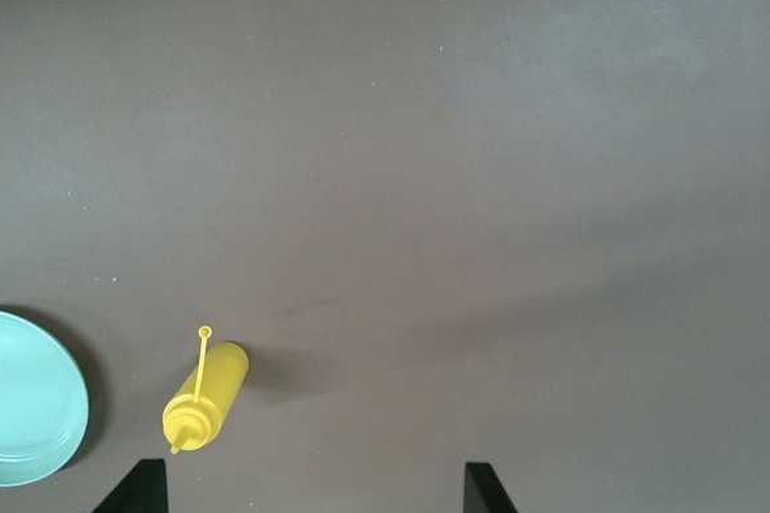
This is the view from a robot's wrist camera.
Prompt: Do I correct left or right to get aligned with the yellow squeeze bottle seen at (x=195, y=414)?
Response: left

Prompt: How far does the arm still need to advance before the fingertips are even with the yellow squeeze bottle seen at (x=195, y=414)? (in centimetres)
Response: 22.4cm

